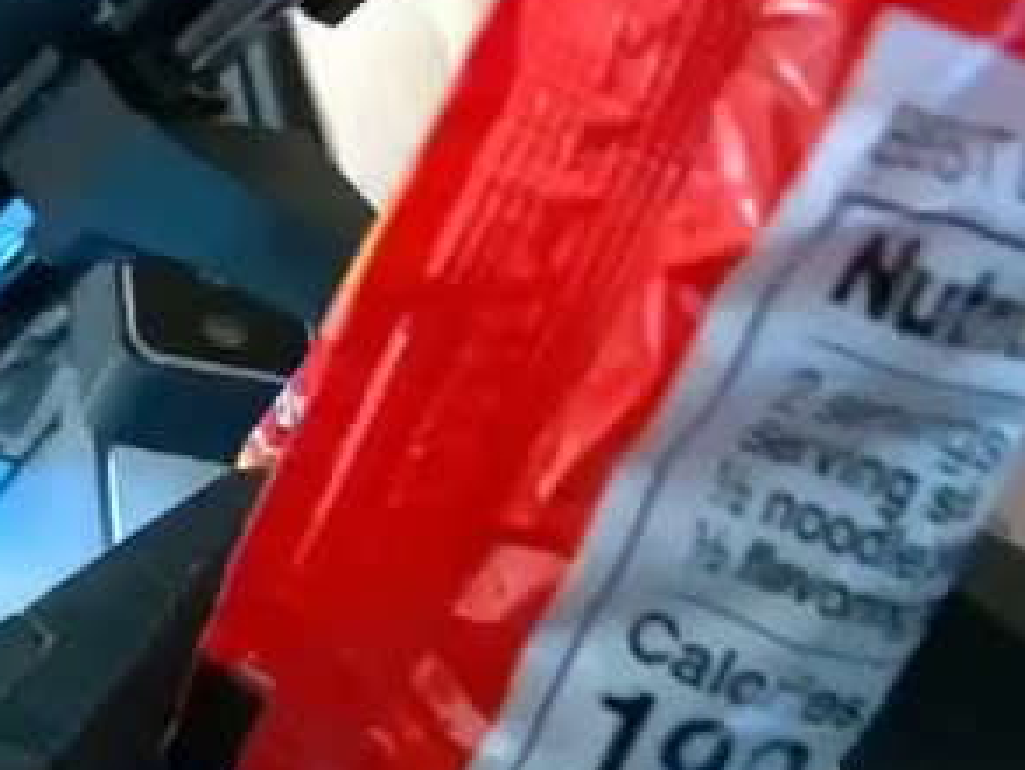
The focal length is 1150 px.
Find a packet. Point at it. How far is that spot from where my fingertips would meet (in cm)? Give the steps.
Where the fingertips would meet: at (525, 525), depth: about 10.9 cm
Packet: at (753, 250), depth: about 6.1 cm
Ahead = object depth - fingertip depth = 6.1 - 10.9 = -4.8 cm
Right of the fingertips: about 0.7 cm
Down from the fingertips: about -2.3 cm
Distance = sqrt(ahead^2 + right^2 + down^2) = sqrt((-4.8)^2 + 0.7^2 + (-2.3)^2) = 5.4 cm
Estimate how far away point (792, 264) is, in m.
0.061
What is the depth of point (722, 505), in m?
0.064
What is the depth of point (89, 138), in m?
0.148
